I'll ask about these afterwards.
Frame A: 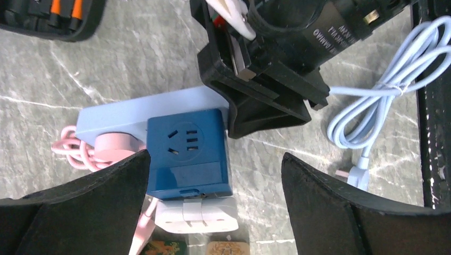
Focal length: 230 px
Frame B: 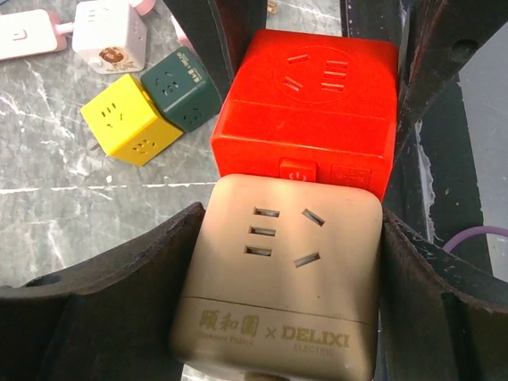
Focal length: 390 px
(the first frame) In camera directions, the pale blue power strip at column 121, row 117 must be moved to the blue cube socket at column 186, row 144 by 0.062 meters right, 0.022 meters down and 0.030 meters back.
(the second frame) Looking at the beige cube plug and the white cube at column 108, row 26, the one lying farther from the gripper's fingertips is the white cube.
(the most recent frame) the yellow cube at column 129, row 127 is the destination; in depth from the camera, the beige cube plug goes farther
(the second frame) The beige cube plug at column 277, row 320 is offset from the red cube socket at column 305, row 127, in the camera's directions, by 0.007 meters left, 0.053 meters down and 0.023 meters back.
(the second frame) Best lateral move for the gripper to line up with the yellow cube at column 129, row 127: left.
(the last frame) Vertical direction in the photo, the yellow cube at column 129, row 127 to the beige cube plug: down.
